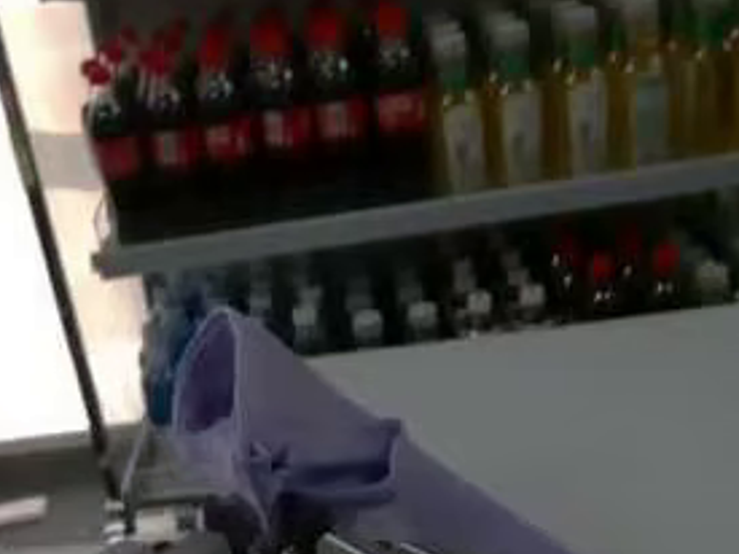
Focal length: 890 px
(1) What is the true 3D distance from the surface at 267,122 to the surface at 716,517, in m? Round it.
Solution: 0.77
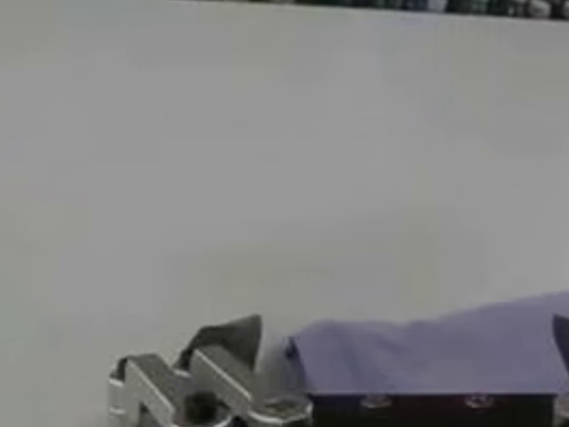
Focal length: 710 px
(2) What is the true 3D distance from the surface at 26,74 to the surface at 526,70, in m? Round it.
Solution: 0.29
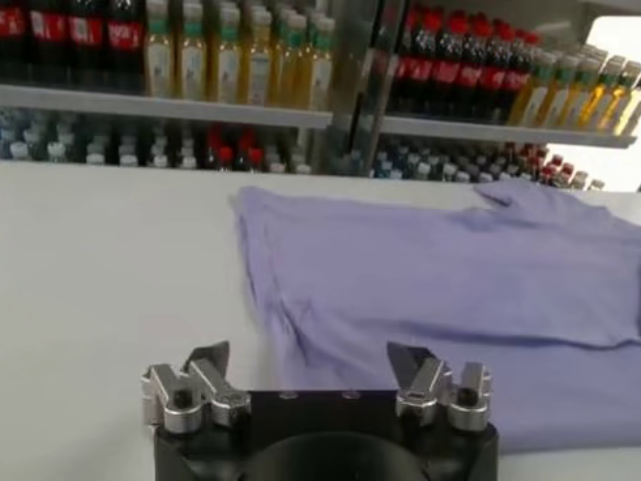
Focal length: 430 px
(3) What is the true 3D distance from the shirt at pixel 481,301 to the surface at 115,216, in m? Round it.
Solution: 0.33
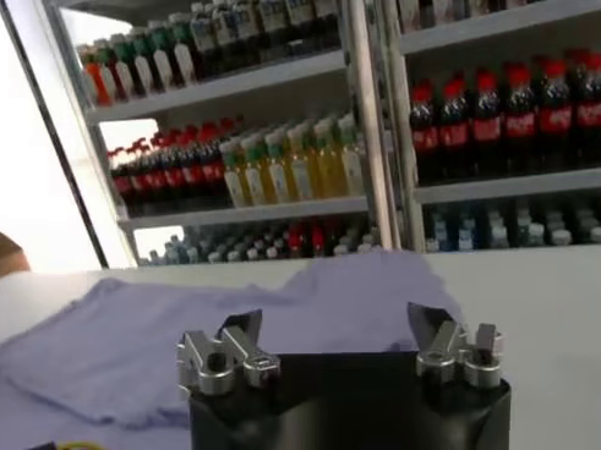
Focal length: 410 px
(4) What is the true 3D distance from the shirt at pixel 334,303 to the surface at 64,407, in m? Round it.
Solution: 0.27
